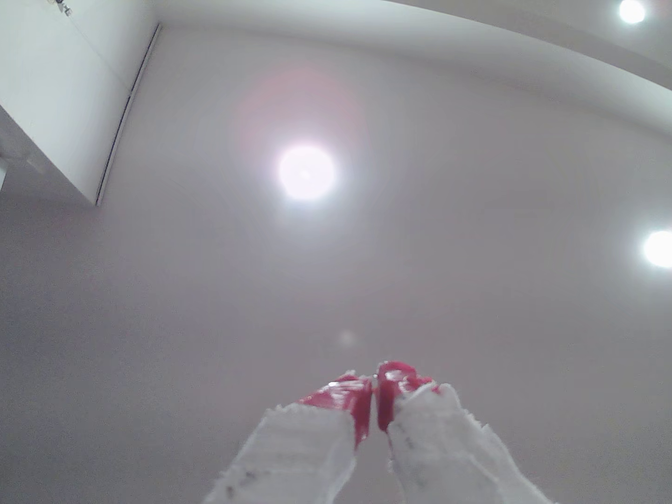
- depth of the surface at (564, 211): 82.6cm
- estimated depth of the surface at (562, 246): 81.1cm
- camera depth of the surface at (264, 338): 73.2cm
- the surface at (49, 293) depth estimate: 71.9cm
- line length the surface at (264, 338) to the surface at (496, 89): 52.8cm
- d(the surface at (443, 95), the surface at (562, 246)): 29.4cm
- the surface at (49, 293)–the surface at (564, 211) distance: 77.2cm
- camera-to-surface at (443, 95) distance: 84.6cm
